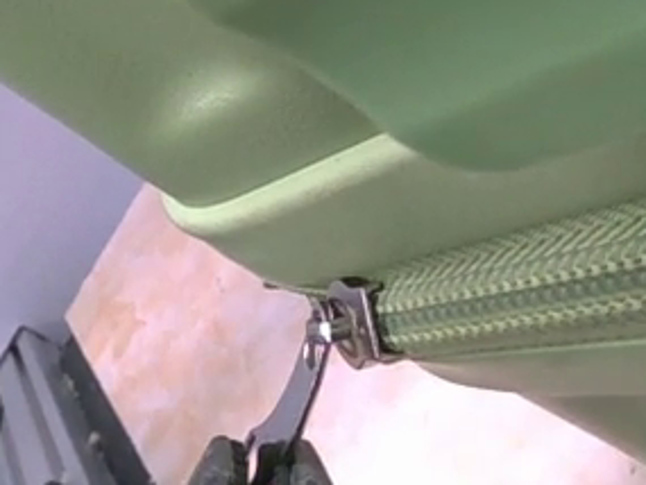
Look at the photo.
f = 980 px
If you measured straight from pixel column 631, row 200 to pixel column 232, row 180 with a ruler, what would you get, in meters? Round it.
0.05 meters
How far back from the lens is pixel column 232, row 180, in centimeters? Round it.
12 centimeters
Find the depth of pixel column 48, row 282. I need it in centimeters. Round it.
68 centimeters
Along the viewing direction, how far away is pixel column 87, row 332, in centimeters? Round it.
58 centimeters
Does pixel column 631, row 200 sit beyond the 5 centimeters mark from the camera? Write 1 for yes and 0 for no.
1
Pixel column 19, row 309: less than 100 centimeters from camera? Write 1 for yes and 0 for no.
1
